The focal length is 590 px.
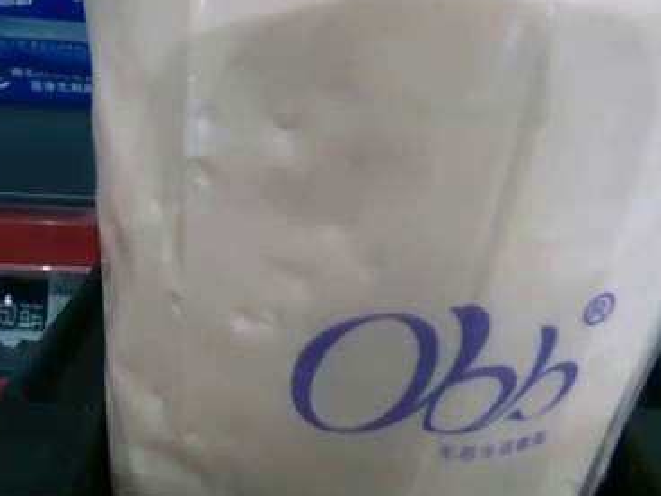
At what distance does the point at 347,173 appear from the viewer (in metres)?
0.06

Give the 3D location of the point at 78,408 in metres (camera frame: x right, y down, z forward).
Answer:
(-0.034, 0.022, 0.077)

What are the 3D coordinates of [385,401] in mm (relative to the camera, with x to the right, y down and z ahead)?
(6, 18, 68)

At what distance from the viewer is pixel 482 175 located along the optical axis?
5.8 cm

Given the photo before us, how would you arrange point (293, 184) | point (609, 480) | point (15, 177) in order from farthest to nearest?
point (15, 177), point (609, 480), point (293, 184)

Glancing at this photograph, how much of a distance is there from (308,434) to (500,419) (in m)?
0.02

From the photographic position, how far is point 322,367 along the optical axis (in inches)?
2.58

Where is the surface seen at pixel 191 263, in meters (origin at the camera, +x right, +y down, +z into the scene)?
(-0.015, 0.002, 0.061)

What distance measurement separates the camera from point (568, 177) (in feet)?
0.20

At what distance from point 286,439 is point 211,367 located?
0.043ft

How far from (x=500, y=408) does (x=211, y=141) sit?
0.150 ft

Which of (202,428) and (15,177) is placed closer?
(202,428)

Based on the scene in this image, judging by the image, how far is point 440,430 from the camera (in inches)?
2.78

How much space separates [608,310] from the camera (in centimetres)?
6.8

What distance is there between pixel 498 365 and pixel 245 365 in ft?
0.09

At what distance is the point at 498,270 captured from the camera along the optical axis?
63 millimetres

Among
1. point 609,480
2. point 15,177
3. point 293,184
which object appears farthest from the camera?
point 15,177

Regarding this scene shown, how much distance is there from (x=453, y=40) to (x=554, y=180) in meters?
0.02

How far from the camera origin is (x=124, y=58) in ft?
0.18

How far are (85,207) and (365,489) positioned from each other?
281 mm

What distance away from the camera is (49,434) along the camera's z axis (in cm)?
7.2

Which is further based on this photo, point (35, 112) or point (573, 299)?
point (35, 112)

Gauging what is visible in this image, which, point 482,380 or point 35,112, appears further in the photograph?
point 35,112
